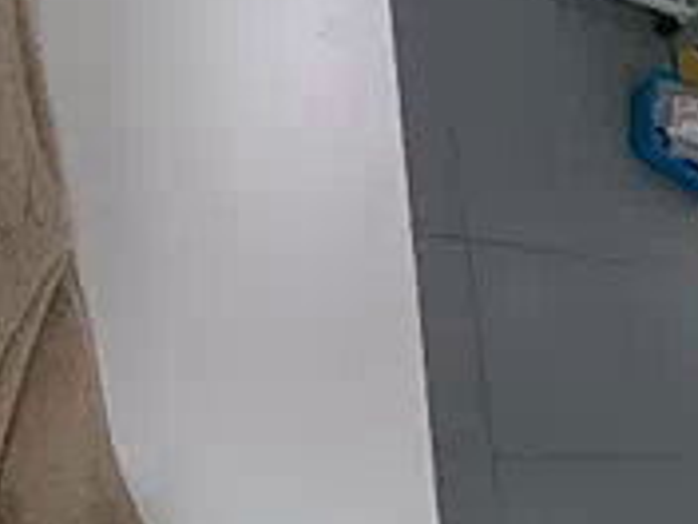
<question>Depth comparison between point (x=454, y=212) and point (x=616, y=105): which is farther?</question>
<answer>I'd go with point (x=616, y=105).</answer>
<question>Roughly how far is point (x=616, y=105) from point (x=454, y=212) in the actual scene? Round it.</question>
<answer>Around 0.6 meters, point to point.</answer>
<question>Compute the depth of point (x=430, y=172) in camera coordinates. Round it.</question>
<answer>About 1.7 meters from the camera.</answer>
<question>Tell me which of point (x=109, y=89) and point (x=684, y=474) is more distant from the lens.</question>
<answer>It's point (x=684, y=474).</answer>
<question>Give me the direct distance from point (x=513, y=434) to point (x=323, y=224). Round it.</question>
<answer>1.2 meters</answer>
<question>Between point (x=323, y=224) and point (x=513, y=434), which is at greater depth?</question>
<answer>Point (x=513, y=434), by depth.</answer>
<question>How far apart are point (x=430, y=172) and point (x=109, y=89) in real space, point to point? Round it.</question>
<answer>I'd say 1.3 meters.</answer>
